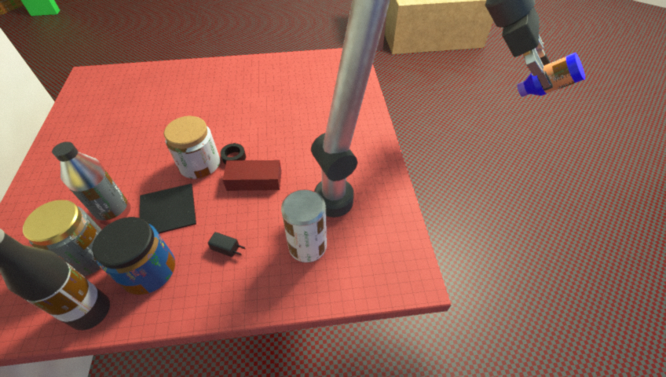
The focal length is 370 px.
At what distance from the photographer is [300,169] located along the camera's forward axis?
29.77 inches

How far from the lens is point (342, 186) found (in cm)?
63.9

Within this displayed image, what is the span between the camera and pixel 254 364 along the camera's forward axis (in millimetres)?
1119

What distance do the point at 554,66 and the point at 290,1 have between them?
7.336 feet

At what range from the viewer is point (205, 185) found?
730 mm

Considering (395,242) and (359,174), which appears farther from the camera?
(359,174)

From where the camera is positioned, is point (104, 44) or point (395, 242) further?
point (104, 44)

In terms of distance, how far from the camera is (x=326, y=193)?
0.66 meters

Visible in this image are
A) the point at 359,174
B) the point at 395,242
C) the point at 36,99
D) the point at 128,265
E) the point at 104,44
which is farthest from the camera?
the point at 104,44

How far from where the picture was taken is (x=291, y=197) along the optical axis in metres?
0.56

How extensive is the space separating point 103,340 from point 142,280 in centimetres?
10.2

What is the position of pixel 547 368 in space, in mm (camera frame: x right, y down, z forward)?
(641, 538, 1108)

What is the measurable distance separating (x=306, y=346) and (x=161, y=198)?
69.2 centimetres

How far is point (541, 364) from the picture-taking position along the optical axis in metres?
1.11

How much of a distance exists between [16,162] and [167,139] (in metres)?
0.53

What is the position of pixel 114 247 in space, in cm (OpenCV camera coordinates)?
(-31.2, 8.5, 53.0)

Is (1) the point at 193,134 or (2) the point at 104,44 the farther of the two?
(2) the point at 104,44

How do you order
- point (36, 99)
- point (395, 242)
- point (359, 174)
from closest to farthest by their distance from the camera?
1. point (395, 242)
2. point (359, 174)
3. point (36, 99)

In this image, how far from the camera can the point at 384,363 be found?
1.12m

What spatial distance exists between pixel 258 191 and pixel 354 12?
39.8cm

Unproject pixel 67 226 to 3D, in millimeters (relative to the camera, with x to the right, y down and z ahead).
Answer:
(-384, 55, 536)

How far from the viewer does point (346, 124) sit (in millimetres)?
533

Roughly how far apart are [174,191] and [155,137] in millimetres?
177
